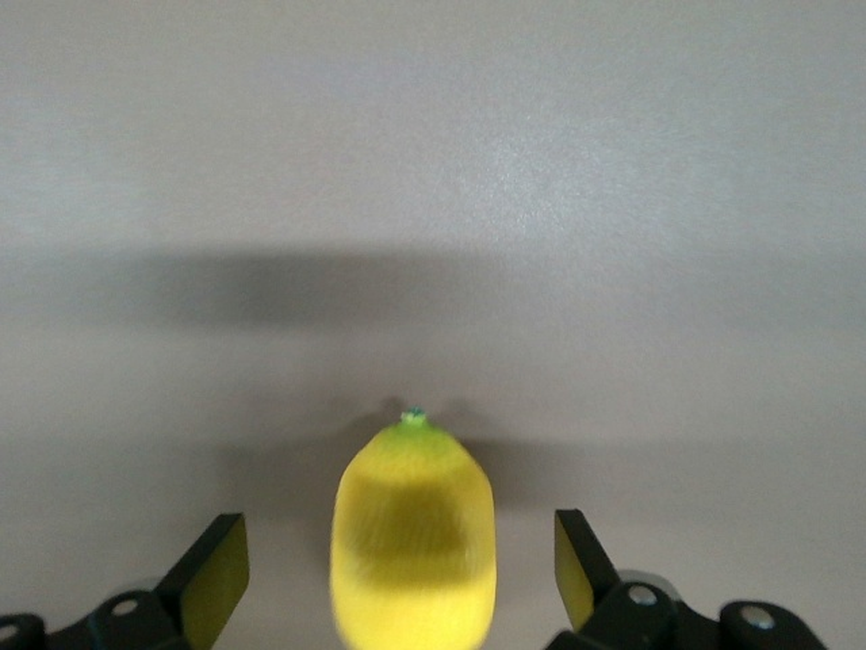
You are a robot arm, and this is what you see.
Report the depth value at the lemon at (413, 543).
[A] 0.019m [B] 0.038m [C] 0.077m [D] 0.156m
[D]
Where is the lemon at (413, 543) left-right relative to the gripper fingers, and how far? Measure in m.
0.004m right.
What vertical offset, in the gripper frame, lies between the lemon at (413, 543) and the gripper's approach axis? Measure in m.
0.004m down.
